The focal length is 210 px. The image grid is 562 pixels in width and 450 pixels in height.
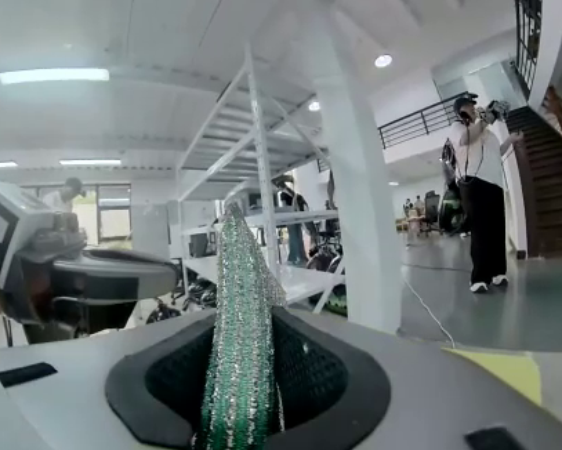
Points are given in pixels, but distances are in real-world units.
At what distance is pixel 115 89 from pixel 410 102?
7.065 metres

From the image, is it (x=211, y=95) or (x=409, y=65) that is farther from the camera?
(x=409, y=65)

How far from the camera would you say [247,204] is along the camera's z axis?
4.007ft

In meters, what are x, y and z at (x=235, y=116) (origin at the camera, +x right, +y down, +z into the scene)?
(-0.339, -0.844, 1.468)

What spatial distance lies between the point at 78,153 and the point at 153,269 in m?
4.679

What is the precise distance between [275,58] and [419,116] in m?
5.374

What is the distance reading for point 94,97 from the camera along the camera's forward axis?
182.6 cm

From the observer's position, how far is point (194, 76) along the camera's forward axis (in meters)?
2.025

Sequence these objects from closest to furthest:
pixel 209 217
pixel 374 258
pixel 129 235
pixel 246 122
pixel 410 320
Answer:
pixel 374 258
pixel 410 320
pixel 246 122
pixel 129 235
pixel 209 217

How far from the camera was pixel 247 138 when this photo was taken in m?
0.987

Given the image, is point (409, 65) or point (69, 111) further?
point (409, 65)

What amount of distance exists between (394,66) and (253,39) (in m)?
5.214

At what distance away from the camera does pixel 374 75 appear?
16.528ft

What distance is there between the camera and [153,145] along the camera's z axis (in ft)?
11.247

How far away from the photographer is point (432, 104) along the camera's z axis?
470.9cm

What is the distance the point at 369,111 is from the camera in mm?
1115

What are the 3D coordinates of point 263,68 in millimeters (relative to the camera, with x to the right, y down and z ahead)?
(-79, -890, 1003)
